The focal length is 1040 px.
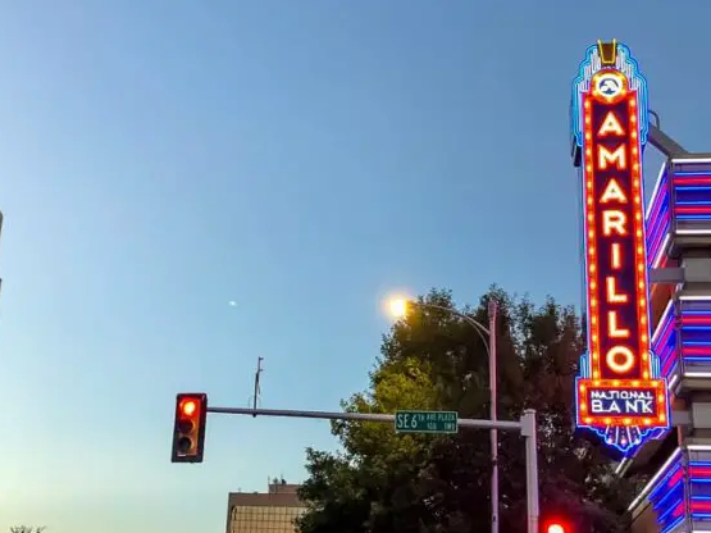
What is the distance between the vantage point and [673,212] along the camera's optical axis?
71.8 feet

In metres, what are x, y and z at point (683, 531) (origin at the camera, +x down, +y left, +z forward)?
(5.02, -6.20, 19.74)

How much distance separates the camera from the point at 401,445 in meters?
27.5

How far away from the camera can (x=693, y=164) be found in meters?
22.1

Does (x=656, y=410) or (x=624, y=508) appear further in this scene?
(x=624, y=508)

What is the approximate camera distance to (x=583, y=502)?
81.3 feet

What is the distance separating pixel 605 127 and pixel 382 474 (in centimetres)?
1007

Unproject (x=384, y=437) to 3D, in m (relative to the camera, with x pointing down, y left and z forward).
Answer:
(4.95, -0.85, 29.87)

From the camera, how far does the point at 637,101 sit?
23471mm

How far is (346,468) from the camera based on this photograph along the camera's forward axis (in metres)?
29.5

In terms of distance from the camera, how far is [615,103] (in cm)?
2354

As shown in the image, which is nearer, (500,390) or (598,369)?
(598,369)

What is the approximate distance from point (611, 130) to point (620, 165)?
934mm

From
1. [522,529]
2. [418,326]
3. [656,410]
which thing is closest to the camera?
[656,410]

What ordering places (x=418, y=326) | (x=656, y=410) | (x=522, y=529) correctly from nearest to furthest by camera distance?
(x=656, y=410) < (x=522, y=529) < (x=418, y=326)

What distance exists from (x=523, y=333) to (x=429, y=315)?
2.83 m

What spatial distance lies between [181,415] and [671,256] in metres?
11.0

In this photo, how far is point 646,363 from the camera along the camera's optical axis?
21076 millimetres

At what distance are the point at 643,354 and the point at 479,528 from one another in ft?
23.5

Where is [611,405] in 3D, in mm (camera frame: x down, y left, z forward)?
(2779, -5095, 20816)

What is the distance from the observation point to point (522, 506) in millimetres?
25445

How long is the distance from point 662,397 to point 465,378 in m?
8.38
